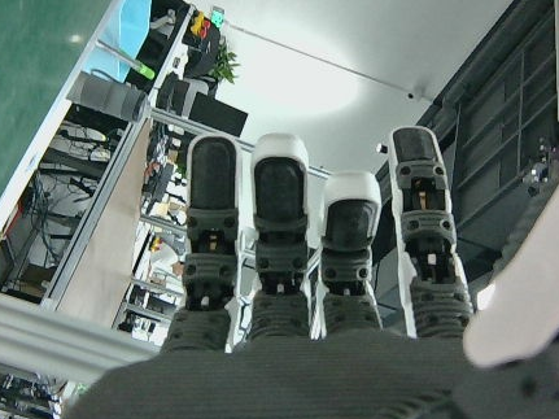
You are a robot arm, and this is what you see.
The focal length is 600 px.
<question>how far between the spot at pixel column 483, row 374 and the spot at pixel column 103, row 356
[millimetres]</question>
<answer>Around 633 mm.</answer>
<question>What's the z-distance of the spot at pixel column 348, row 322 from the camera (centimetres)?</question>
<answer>Estimated at 18.9 cm.</answer>
